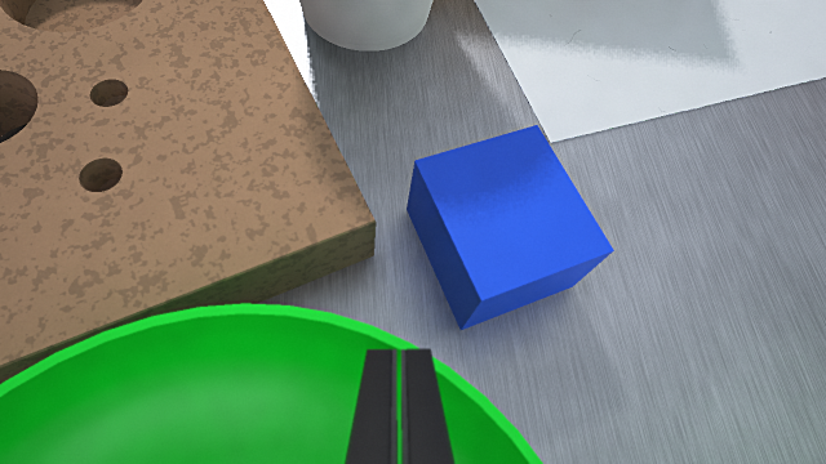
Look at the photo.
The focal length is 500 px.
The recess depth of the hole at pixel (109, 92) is 0.8 cm.
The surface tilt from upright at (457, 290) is 0 degrees.
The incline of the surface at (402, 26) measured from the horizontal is 83 degrees.
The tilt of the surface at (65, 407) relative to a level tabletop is 57 degrees.
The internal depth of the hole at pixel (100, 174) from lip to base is 1.1 cm.
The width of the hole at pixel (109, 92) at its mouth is 1.1 cm.
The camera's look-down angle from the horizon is 64 degrees.
